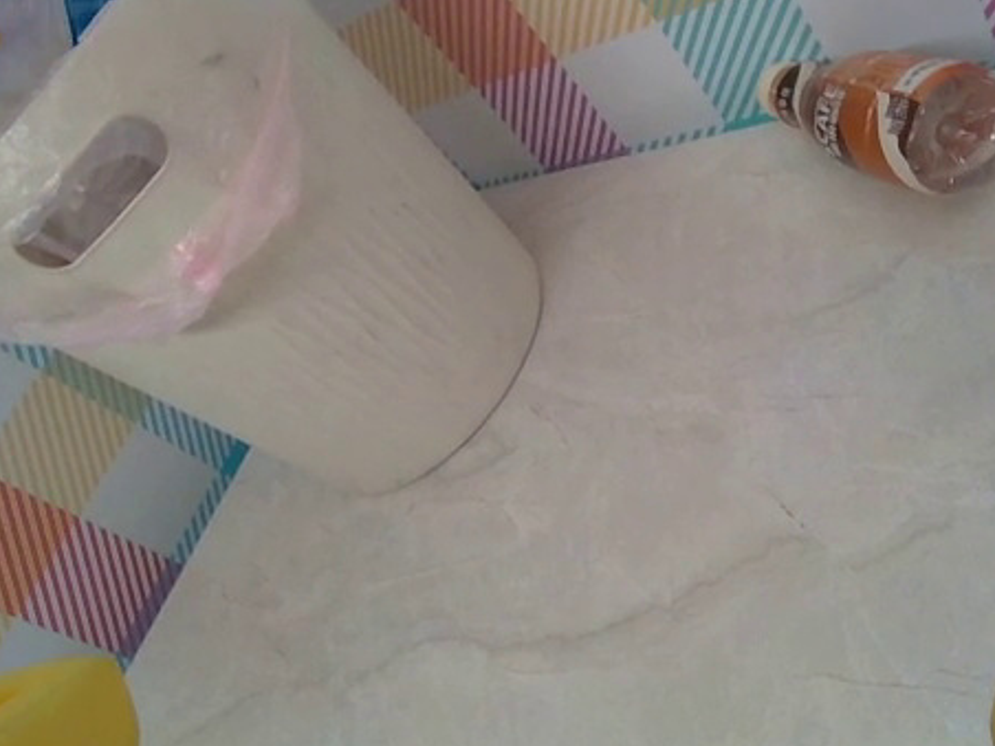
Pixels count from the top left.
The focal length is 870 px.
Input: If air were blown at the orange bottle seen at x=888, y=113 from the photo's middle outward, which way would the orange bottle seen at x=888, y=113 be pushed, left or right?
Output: right
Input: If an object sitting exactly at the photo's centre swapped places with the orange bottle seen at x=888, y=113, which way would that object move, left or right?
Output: right
